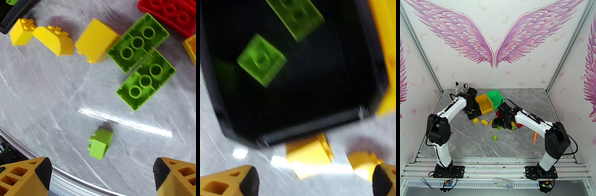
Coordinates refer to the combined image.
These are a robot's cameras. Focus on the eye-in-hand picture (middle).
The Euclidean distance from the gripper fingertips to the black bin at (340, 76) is 11.8 cm.
